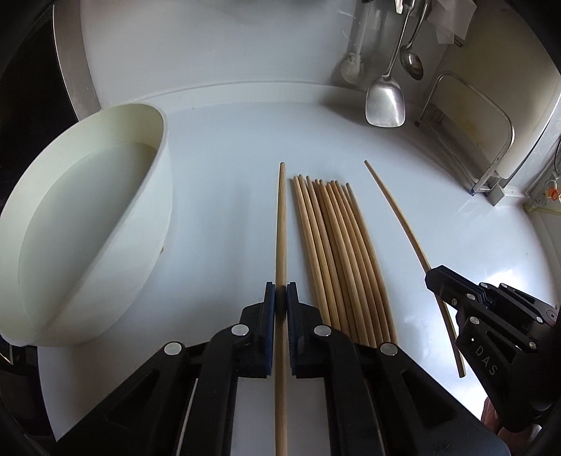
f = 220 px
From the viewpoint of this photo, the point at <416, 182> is 26.1 cm away.
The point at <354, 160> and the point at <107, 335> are 34.3 cm apart.
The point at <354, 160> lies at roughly 26.6 cm from the camera.
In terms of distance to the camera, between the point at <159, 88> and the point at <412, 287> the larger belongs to the point at <159, 88>.
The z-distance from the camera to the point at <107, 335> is 12.8 cm.
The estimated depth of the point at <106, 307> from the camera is 10.2 cm.
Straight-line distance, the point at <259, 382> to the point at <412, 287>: 16.2 cm.
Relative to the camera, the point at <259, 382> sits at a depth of 13.0 cm.
